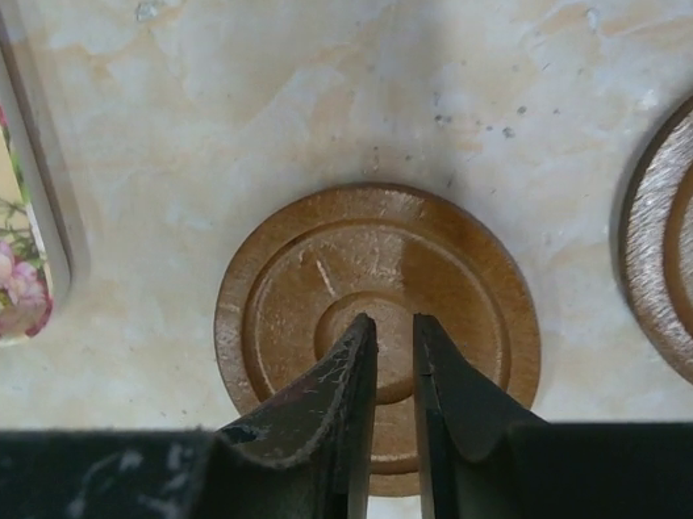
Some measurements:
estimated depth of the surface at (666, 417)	177 millimeters
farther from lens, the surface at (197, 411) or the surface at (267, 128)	the surface at (197, 411)
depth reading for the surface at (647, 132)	157 millimeters
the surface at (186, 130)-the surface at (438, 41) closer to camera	the surface at (438, 41)
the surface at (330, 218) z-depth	182 millimeters
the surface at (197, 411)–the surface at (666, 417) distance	169 millimeters
